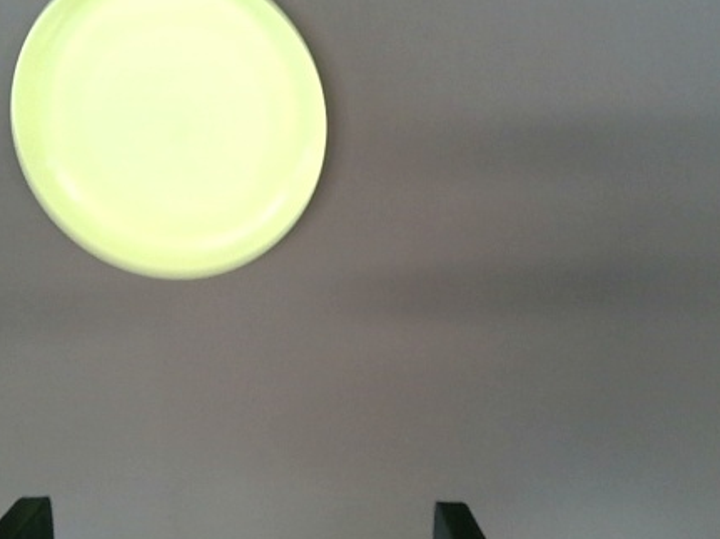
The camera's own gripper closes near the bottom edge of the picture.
To center the gripper on the yellow plate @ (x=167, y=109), go left or right?
left
What distance along the pointing axis separates the jaws from the yellow plate? Report lengths in m.
approximately 0.243 m
